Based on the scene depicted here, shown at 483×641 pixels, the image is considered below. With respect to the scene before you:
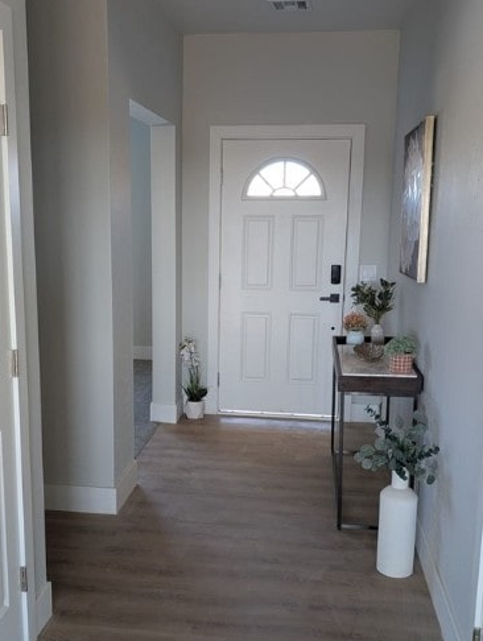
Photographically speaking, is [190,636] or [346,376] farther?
[346,376]

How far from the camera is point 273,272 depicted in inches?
202

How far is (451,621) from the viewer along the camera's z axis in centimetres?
241

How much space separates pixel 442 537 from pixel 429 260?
123cm

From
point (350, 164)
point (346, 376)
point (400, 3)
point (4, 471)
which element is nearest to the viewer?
point (4, 471)

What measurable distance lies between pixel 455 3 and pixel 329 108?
2.06 m

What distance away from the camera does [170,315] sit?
4980 millimetres

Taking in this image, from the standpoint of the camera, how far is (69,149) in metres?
3.27

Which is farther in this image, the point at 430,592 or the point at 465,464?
the point at 430,592

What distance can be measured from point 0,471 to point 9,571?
0.36 m

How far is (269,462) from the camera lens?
431 cm

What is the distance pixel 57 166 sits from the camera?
3.28m

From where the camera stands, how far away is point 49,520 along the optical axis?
3.38 m

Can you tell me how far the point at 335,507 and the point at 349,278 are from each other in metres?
1.93

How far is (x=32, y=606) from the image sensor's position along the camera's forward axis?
7.76 feet

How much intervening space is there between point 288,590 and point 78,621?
0.87 m

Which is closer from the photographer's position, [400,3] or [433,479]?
[433,479]

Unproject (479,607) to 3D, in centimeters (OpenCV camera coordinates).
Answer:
(71, 85, 205)

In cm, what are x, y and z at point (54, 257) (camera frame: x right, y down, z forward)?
(-92, -31, 335)

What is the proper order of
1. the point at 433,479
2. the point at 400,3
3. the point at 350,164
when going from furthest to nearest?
the point at 350,164
the point at 400,3
the point at 433,479

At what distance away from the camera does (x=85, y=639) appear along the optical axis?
2428 mm

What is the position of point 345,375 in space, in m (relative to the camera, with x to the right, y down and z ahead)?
(0.49, 0.26, 3.29)

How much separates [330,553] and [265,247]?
8.32 ft
